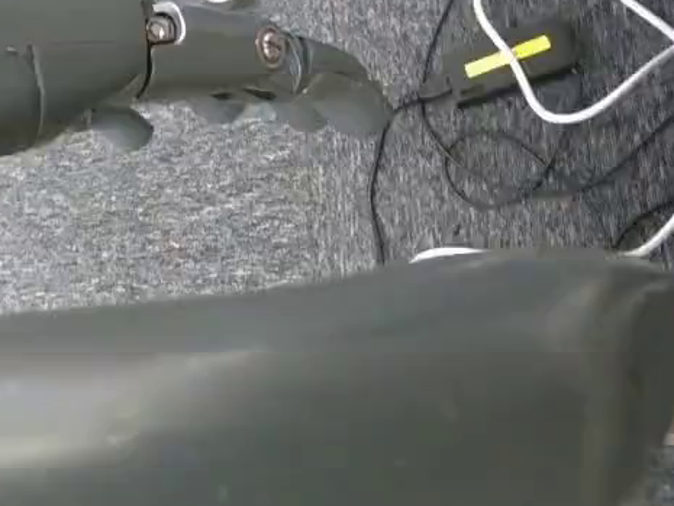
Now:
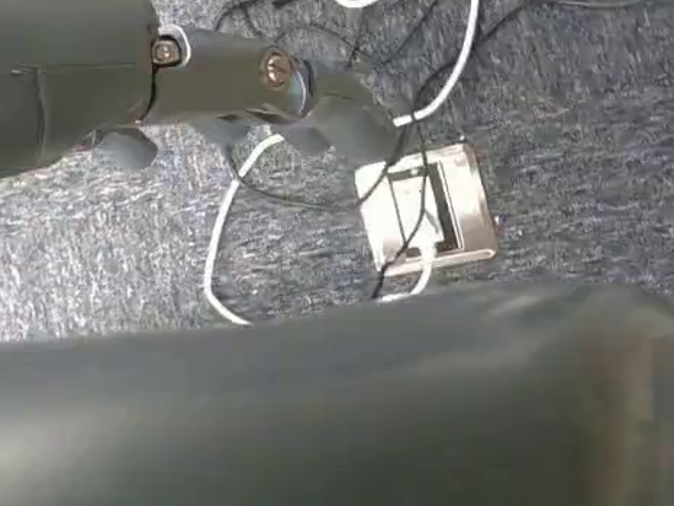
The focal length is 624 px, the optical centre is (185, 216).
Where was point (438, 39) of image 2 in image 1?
[658, 172]
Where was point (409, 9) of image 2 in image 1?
[624, 131]
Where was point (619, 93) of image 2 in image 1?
out of view
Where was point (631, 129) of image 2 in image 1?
out of view
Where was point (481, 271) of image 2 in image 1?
out of view
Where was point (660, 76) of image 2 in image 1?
out of view
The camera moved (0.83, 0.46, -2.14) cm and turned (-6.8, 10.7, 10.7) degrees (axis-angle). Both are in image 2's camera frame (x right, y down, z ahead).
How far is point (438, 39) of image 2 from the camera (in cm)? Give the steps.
Match in image 1: (658, 172)
Lens distortion: too large to triangulate
Depth by eye ≈ 24.1 cm
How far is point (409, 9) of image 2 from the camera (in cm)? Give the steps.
Match in image 1: (624, 131)
Lens distortion: too large to triangulate
Depth by eye ≈ 24.3 cm
